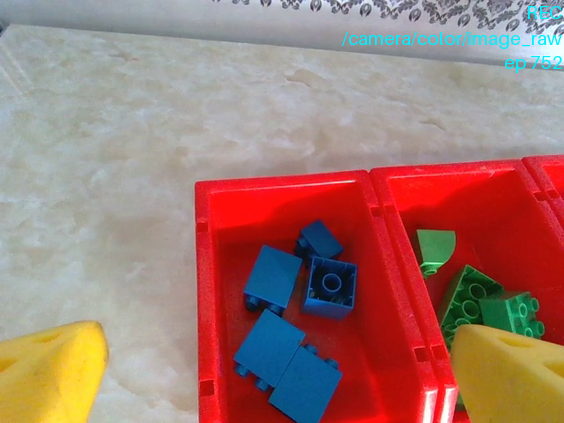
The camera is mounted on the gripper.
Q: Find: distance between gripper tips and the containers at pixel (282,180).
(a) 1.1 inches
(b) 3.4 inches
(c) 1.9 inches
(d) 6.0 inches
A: d
